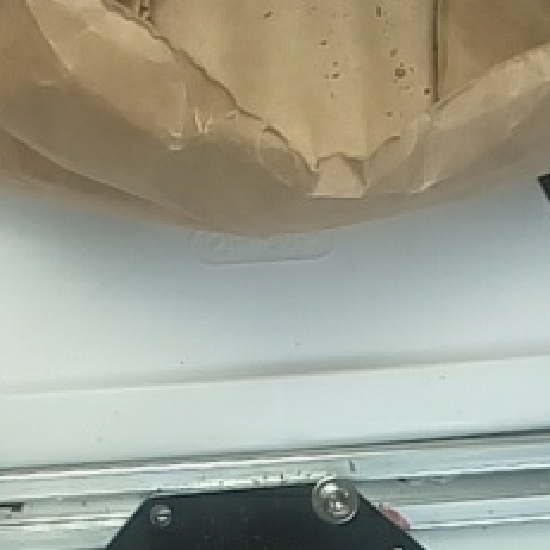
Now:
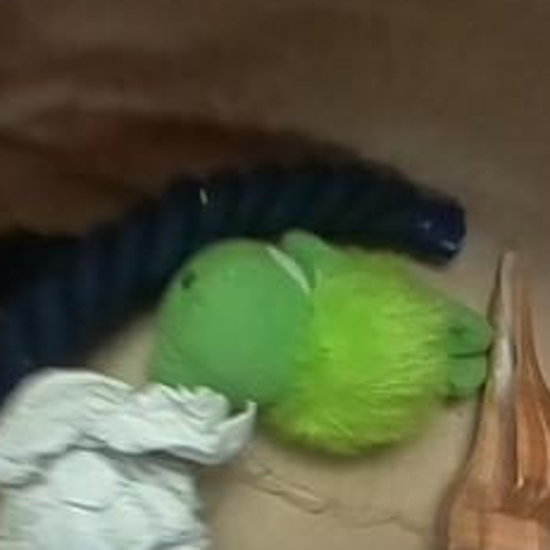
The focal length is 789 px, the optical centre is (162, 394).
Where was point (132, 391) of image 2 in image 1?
out of view
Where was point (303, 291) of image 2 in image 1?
out of view
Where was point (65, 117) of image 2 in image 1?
out of view
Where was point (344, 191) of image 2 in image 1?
out of view
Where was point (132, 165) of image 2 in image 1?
out of view
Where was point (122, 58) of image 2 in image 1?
out of view
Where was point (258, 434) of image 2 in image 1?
out of view
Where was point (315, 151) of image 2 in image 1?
out of view
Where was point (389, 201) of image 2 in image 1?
out of view
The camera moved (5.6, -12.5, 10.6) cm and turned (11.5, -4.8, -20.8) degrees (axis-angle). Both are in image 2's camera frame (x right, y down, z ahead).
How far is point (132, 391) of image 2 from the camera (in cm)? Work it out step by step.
Same point in image 1: out of view, so can't triangulate
Depth by eye ≈ 15.9 cm
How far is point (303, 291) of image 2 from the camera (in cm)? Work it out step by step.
Same point in image 1: out of view, so can't triangulate
Depth by eye ≈ 16.8 cm
